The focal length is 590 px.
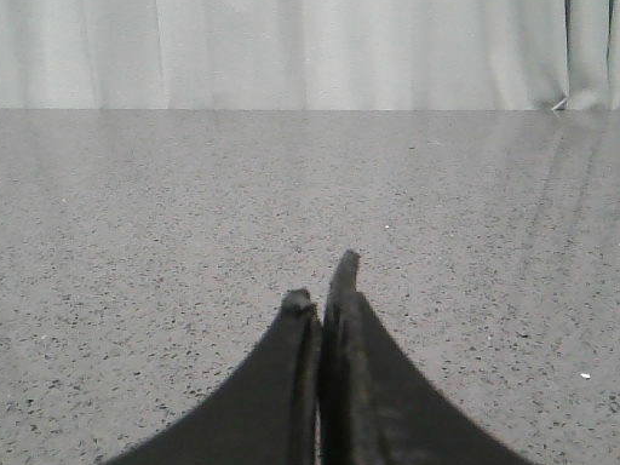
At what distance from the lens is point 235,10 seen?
72.8cm

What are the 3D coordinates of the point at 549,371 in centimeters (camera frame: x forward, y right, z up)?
(26.8, 10.7, -6.2)

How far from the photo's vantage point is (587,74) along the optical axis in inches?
29.52

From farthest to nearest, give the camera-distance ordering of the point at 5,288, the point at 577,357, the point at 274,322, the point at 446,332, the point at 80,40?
1. the point at 80,40
2. the point at 5,288
3. the point at 446,332
4. the point at 577,357
5. the point at 274,322

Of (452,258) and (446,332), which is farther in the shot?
(452,258)

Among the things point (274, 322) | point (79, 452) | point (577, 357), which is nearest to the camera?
point (274, 322)

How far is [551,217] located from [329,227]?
16.4cm

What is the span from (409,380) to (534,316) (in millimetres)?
248

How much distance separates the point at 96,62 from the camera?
76.9cm

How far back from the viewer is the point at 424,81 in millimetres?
764

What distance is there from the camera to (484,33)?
735mm

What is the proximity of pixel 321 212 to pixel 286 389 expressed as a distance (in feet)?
1.21

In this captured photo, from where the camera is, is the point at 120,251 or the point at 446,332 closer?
the point at 446,332

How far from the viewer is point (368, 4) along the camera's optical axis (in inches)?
28.66

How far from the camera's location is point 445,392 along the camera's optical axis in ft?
0.84

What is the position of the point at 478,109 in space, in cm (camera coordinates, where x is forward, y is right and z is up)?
(77.7, 22.5, 16.4)

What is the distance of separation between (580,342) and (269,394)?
251mm

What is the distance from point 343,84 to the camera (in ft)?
2.53

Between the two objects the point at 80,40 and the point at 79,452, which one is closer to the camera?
the point at 79,452

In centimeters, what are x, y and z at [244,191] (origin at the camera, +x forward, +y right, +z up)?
(49.1, -5.4, 3.4)

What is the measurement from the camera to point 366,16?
2.408ft

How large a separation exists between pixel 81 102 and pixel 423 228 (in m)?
0.56

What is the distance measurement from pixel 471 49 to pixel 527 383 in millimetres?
580
